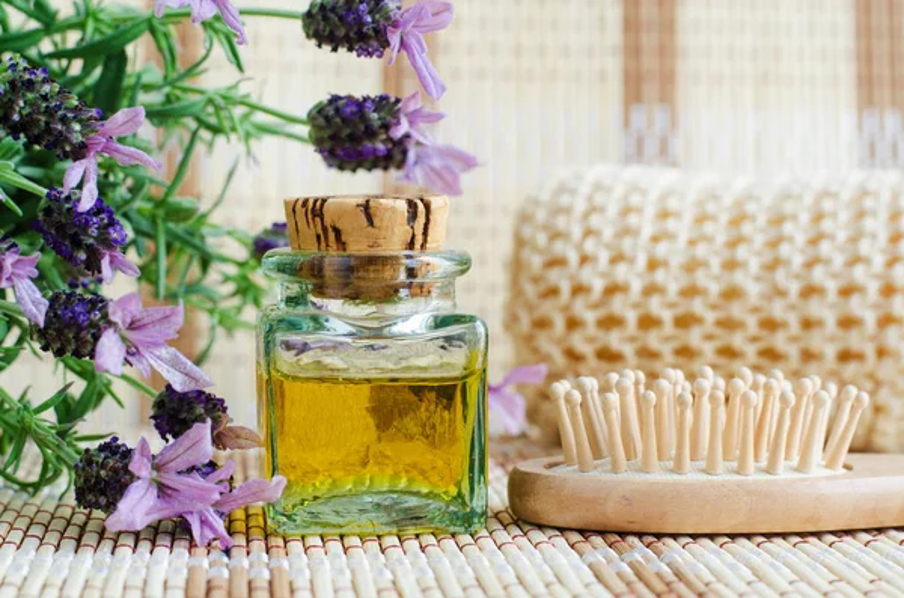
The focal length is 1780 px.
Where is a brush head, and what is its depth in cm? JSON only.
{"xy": [707, 422], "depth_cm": 37.3}
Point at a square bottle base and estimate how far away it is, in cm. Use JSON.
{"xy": [375, 515], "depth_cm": 35.8}
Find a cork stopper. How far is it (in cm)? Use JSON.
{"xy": [366, 243], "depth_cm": 35.6}
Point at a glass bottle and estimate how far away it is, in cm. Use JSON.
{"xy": [372, 374], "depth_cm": 35.4}
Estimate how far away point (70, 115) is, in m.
0.337
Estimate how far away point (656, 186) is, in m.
0.487
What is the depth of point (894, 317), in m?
0.450
